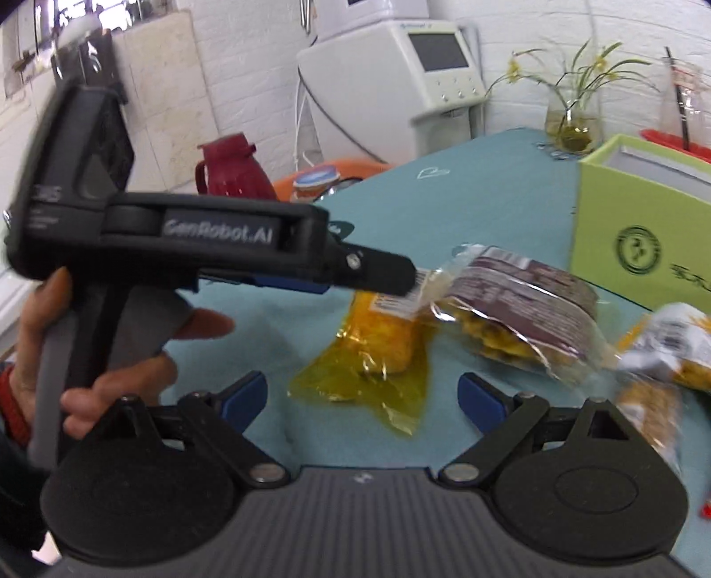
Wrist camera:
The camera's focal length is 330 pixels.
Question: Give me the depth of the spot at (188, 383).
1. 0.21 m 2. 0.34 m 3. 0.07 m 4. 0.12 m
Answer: 1

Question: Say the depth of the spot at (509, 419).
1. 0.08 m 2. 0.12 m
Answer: 1

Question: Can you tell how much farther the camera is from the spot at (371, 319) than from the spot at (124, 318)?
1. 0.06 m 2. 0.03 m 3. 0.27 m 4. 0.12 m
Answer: 1

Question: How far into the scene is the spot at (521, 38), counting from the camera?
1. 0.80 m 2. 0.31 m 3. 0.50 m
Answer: 3

